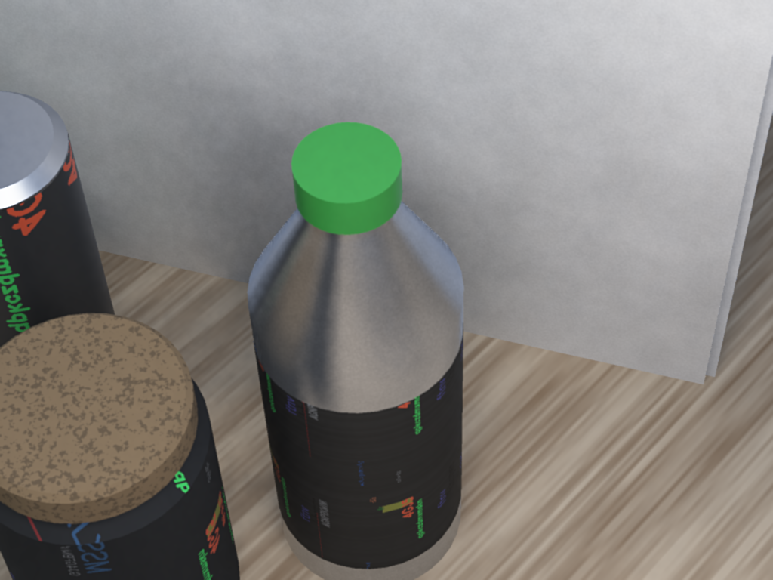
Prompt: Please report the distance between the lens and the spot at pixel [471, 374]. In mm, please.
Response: ~632 mm.

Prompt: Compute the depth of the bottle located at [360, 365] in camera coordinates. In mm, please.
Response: ~475 mm.

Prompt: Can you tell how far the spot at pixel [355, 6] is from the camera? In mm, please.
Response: ~527 mm.

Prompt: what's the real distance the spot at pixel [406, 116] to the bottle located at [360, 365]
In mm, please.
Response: ~118 mm.

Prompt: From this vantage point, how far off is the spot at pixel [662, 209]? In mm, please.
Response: ~558 mm.

